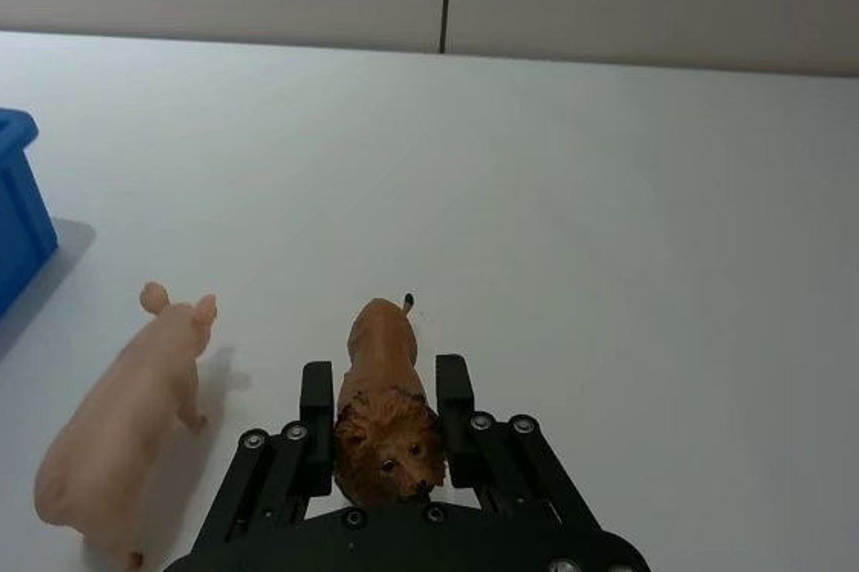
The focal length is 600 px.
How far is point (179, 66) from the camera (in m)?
0.475
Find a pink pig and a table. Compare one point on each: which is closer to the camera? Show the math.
Pink pig: at (127, 433), depth ≈ 17.5 cm
Table: at (616, 195), depth ≈ 34.8 cm
Compare the depths: 17.5 < 34.8
Answer: pink pig
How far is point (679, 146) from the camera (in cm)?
39.0
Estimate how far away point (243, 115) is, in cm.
41.8
